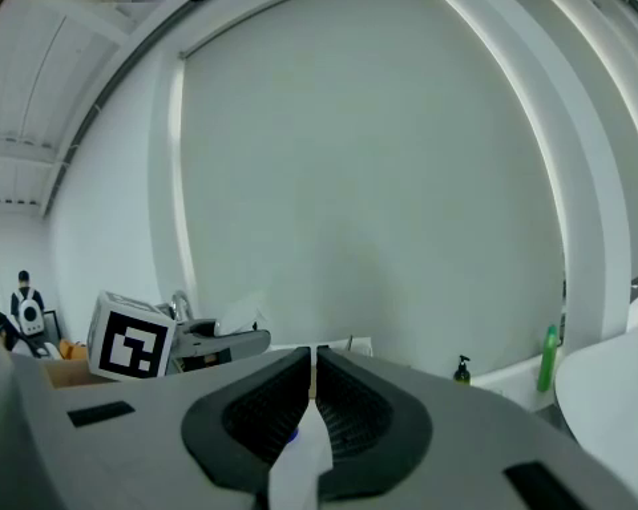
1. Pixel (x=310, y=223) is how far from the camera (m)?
Approximately 0.692 metres
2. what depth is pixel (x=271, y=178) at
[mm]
Approximately 712 millimetres
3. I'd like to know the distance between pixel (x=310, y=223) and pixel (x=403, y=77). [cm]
Approximately 66.0 centimetres
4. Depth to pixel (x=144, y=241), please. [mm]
Approximately 662 millimetres
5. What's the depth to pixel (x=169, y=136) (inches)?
Approximately 30.5 inches
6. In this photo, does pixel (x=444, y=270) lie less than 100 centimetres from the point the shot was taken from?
Yes
